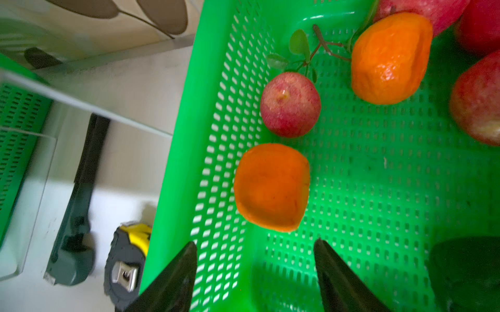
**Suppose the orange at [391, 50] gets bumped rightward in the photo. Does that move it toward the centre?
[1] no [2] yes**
1

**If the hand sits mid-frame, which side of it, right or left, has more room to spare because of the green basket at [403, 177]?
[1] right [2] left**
2

